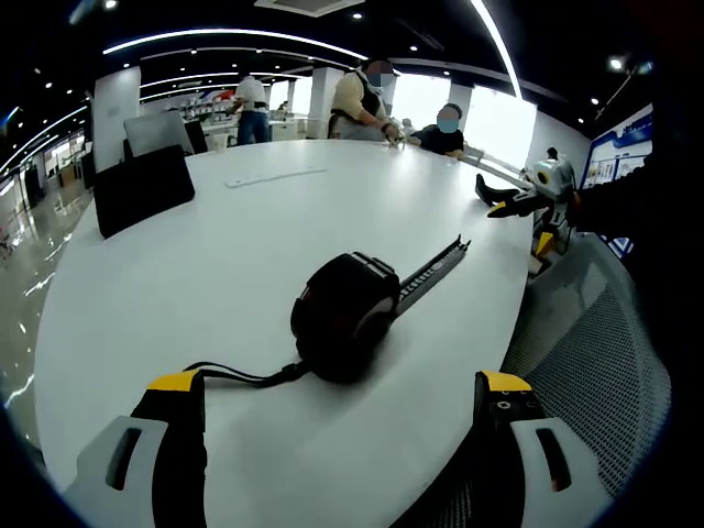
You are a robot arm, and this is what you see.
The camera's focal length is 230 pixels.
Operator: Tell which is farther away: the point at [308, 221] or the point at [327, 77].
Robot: point at [327, 77]
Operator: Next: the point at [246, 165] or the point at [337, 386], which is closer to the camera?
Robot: point at [337, 386]
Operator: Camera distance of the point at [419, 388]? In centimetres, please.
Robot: 17.7
